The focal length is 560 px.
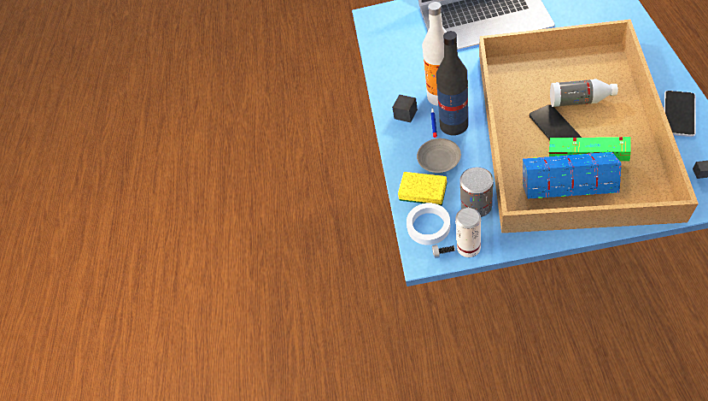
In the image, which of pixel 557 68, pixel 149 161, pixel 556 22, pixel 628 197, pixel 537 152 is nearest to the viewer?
pixel 628 197

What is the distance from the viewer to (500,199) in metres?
1.27

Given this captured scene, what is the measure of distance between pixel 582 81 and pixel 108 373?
1.84 m

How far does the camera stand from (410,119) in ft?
5.04

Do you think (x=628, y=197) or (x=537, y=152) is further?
(x=537, y=152)

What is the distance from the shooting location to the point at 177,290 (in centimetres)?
218.7

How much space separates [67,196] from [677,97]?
242.2 centimetres

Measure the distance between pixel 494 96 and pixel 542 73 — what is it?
15.5 centimetres

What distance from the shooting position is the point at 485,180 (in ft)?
4.16

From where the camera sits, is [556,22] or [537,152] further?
[556,22]

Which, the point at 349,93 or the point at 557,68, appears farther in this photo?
the point at 349,93

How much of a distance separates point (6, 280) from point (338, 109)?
158.4 centimetres

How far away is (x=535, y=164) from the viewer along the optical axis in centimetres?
129.6

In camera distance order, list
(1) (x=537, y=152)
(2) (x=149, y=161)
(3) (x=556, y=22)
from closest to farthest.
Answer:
(1) (x=537, y=152) < (3) (x=556, y=22) < (2) (x=149, y=161)

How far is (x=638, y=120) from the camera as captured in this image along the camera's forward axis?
1.42 m

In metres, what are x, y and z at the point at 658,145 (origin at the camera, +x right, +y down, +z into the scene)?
(0.733, -0.132, 1.359)

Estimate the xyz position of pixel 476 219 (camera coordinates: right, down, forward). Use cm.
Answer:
(25.9, 4.0, 118.8)

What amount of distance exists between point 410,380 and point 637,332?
2.428 ft

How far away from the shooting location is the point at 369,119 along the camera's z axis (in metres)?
2.52

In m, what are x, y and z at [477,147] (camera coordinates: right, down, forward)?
(0.321, -0.137, 1.462)

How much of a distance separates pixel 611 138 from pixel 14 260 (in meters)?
2.36

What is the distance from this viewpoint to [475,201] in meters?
1.28

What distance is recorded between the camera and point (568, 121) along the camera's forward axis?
1454mm
